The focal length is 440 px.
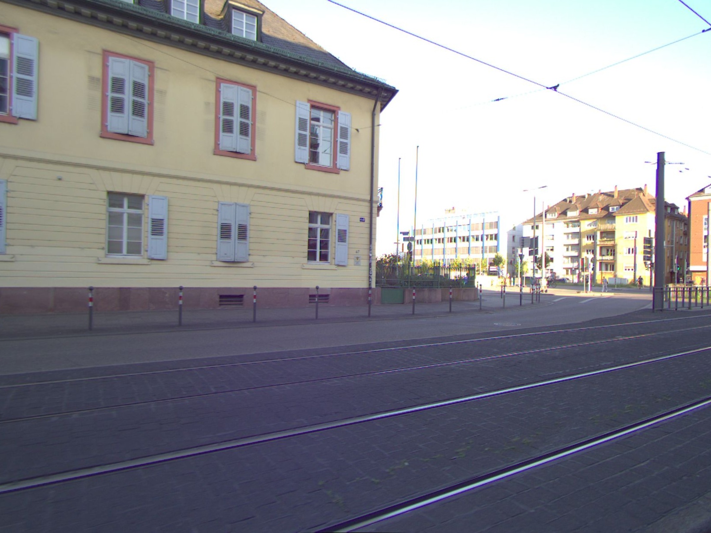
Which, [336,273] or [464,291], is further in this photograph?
[464,291]

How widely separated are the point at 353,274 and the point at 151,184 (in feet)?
27.0

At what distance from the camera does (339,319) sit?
43.1ft

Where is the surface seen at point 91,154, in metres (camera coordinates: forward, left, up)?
(13.49, 8.11, 3.31)

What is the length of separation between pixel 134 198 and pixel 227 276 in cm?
394

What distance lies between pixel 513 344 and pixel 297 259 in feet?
33.3

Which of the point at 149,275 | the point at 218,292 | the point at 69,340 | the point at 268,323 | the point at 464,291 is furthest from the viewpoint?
the point at 464,291

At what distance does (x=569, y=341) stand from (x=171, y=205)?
12.5m

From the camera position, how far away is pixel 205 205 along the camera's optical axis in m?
15.3

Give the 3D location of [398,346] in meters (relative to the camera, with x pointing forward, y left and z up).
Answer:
(8.29, -0.81, -1.45)

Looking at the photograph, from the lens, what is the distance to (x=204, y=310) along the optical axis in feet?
45.9

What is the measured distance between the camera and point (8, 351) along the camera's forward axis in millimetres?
7593

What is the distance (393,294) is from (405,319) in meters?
6.25

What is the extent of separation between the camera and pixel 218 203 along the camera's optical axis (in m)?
15.4

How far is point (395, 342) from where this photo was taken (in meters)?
8.60

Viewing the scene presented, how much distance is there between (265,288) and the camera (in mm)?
16402

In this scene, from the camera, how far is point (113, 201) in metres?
14.4

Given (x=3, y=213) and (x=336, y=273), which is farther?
(x=336, y=273)

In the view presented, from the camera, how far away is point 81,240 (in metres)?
13.4

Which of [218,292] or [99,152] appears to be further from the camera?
[218,292]

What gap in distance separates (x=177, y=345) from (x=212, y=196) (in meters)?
8.20

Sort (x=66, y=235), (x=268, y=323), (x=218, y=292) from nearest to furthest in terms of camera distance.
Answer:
(x=268, y=323) → (x=66, y=235) → (x=218, y=292)

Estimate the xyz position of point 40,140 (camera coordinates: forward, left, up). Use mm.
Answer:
(12857, 9222, 3553)
